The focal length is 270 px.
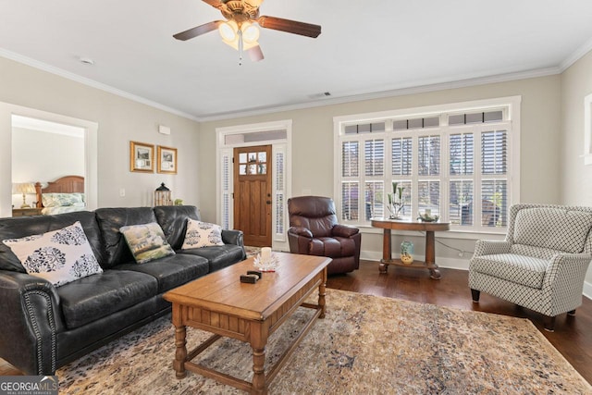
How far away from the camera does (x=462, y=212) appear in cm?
392

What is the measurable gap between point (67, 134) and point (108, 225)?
4.75 meters

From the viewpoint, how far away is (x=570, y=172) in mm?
3225

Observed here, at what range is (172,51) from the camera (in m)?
3.03

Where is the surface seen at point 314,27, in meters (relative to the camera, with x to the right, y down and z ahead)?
(0.14, -1.22, 1.90)

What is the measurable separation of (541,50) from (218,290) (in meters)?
4.19

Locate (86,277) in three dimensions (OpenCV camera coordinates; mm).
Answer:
(-1615, 613, 2047)

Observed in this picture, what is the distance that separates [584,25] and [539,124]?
4.19 ft

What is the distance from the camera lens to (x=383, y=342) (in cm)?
197

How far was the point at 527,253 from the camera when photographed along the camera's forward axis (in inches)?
109

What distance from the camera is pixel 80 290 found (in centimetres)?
178

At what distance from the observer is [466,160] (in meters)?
3.89

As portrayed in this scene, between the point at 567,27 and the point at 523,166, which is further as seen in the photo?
the point at 523,166

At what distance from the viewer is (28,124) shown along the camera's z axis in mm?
5109

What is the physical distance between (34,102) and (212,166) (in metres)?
2.87

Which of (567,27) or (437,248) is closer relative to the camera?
(567,27)

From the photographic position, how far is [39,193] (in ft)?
16.8

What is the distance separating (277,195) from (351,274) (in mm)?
2135

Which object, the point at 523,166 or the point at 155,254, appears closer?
the point at 155,254

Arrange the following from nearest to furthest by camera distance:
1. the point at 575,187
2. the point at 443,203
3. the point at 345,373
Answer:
the point at 345,373
the point at 575,187
the point at 443,203

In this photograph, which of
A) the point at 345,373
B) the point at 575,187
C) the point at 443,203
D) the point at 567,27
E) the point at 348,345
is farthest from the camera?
the point at 443,203

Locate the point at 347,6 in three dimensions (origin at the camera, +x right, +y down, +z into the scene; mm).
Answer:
(443, -1654, 2293)

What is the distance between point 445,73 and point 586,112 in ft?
5.05
